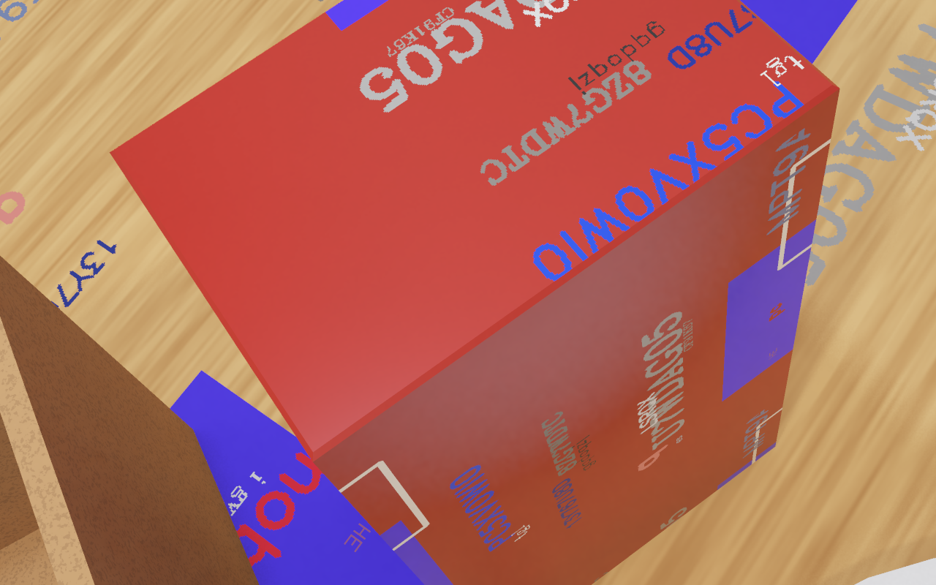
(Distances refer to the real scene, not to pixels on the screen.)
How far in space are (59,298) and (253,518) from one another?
101 millimetres

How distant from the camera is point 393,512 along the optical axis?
7.45 inches

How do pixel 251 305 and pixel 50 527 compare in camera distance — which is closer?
pixel 251 305

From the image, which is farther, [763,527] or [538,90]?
[763,527]

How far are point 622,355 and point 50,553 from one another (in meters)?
0.103

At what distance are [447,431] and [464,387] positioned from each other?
1.1cm

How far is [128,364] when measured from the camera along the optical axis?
35.7 cm

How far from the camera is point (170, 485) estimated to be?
0.283 m

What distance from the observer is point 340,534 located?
322mm

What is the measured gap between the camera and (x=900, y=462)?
305mm

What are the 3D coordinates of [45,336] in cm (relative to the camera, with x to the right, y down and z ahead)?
(-8.9, 0.9, 24.9)

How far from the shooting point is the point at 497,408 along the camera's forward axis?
18.3 cm

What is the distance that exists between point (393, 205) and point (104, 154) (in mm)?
248

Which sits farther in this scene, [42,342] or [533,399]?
[42,342]

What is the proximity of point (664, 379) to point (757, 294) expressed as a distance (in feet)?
0.076

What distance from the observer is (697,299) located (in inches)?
7.84

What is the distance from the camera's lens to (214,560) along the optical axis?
0.286 meters

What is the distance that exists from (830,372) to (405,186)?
0.182 m

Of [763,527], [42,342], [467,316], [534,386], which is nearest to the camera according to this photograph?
[467,316]

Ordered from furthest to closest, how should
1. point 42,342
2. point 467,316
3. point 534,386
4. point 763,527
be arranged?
1. point 763,527
2. point 42,342
3. point 534,386
4. point 467,316

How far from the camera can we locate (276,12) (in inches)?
16.08

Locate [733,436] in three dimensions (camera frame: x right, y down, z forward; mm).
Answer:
(62, 34, 278)

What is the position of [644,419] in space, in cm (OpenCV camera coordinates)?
(3.4, 2.5, 23.0)
